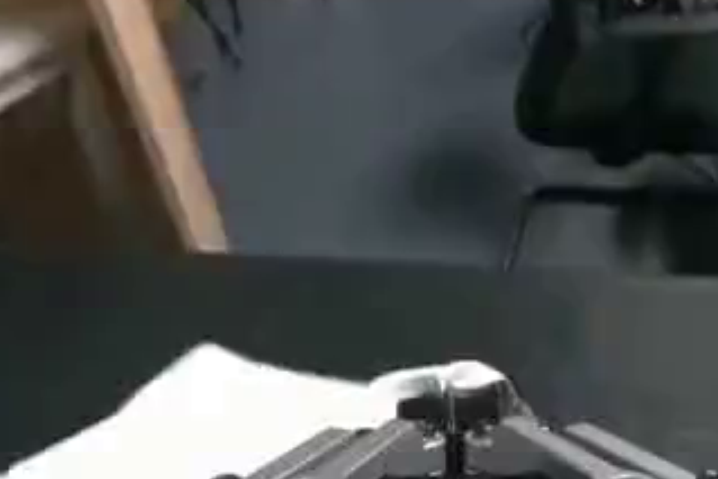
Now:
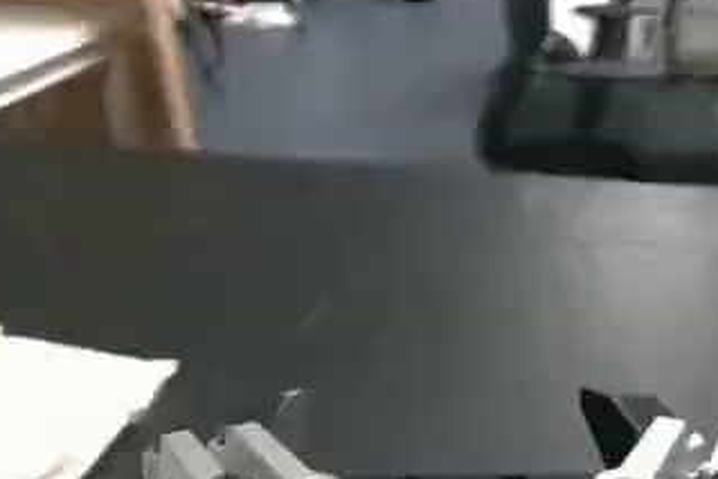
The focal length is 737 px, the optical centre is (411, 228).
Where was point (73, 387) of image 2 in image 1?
out of view
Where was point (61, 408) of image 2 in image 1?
out of view
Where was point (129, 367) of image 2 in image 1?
out of view
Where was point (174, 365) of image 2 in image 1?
out of view
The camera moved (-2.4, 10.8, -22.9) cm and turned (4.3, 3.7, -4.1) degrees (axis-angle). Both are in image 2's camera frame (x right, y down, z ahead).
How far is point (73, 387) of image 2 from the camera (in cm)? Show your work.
Match in image 1: out of view, so can't triangulate
Depth ≈ 38.2 cm
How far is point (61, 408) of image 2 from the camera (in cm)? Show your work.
Match in image 1: out of view, so can't triangulate
Depth ≈ 36.6 cm
